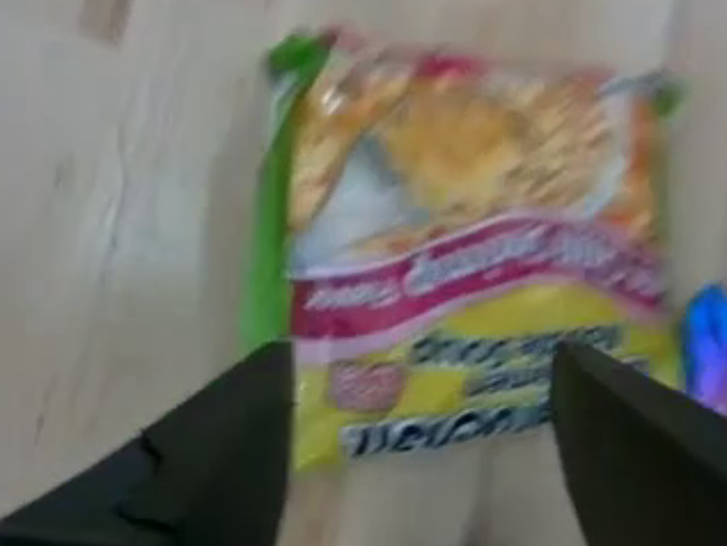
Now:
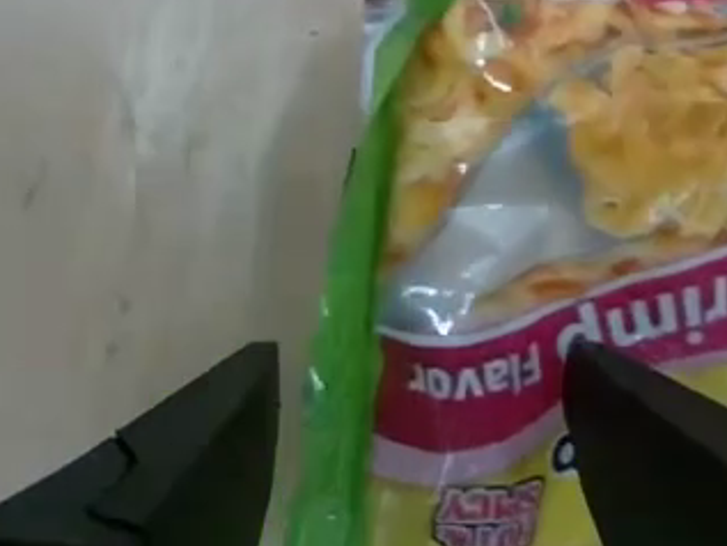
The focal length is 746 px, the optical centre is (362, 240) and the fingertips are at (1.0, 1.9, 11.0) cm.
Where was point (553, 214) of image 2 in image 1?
[388, 199]
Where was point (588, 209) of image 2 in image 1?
[408, 196]
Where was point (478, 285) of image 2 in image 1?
[345, 242]
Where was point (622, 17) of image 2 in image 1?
[414, 83]
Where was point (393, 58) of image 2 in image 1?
[284, 109]
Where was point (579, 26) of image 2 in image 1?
[389, 89]
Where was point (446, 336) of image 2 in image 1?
[329, 273]
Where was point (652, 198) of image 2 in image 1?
[445, 189]
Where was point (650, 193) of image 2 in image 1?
[443, 186]
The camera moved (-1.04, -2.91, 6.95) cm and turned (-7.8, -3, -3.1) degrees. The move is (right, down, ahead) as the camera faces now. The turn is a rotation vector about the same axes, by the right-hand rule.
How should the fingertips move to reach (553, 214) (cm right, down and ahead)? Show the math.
Match in image 1: (388, 199)
Lens distortion: small
Without the rotation = (388, 199) rotated by (7.8, 3, 3.1) degrees = (433, 98)
Disparity in x = 433 - 553 = -120 px
Pixels from centre = 433 - 362 = 71 px
Depth = (focal length * move right - pixels from centre * move ahead) / disparity = (746 * (-1.04) - 71 * 6.95) / (-120) = (-775.84 - 493.45) / (-120) = -1269.29 / (-120) = 10.6 cm
Right of the camera = (x - centre x) * depth / focal length = (553 - 362) * 10.6 / 746 = 2.7 cm
Down from the camera = (y - centre y) * depth / focal length = (214 - 240) * 10.6 / 746 = -0.4 cm
From the fingertips = (right, down, depth) - fingertips = (2.7, -0.4, 10.6) - (1.0, 1.9, 11.0) = (1.7, -2.3, -0.4) cm
If I closed now, would that point be between the fingertips? no
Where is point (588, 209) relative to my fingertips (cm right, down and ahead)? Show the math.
Match in image 1: (408, 196)
Lens distortion: small
Without the rotation = (408, 196) rotated by (7.8, 3, 3.1) degrees = (454, 96)
Disparity in x = 454 - 588 = -134 px
Pixels from centre = 454 - 362 = 92 px
Depth = (focal length * move right - pixels from centre * move ahead) / disparity = (746 * (-1.04) - 92 * 6.95) / (-134) = (-775.84 - 639.4) / (-134) = -1415.24 / (-134) = 10.6 cm
Right of the camera = (x - centre x) * depth / focal length = (588 - 362) * 10.6 / 746 = 3.2 cm
Down from the camera = (y - centre y) * depth / focal length = (209 - 240) * 10.6 / 746 = -0.4 cm
From the fingertips = (right, down, depth) - fingertips = (3.2, -0.4, 10.6) - (1.0, 1.9, 11.0) = (2.2, -2.3, -0.4) cm
If I closed now, would that point be between the fingertips? no
